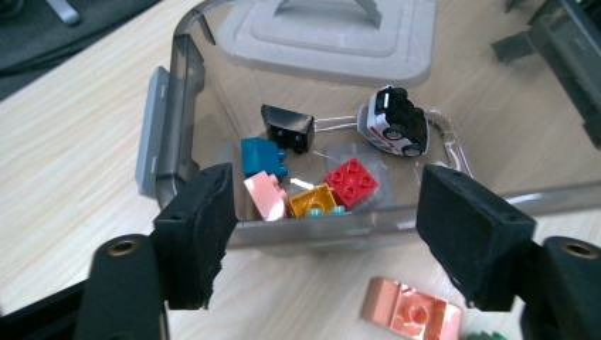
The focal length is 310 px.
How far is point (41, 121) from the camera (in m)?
0.33
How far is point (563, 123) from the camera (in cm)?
29.1
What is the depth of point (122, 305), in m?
0.05
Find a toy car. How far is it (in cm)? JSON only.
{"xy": [393, 122], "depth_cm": 23.9}
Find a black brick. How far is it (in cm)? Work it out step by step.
Location: (288, 128)
Edges: (281, 146), (290, 111)
Apparent size = sqrt((290 - 281)^2 + (146 - 111)^2) = 36 px
Real size ≈ 3.3 cm
Depth = focal length * real size / apparent size = 310 * 3.3 / 36 = 28.4 cm
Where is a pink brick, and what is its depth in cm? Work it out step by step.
Location: (264, 196)
Edges: (254, 203), (283, 189)
Apparent size = sqrt((283 - 254)^2 + (203 - 189)^2) = 32 px
Real size ≈ 2.5 cm
Depth = focal length * real size / apparent size = 310 * 2.5 / 32 = 24.2 cm
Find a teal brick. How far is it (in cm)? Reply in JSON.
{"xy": [260, 156], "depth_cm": 25.3}
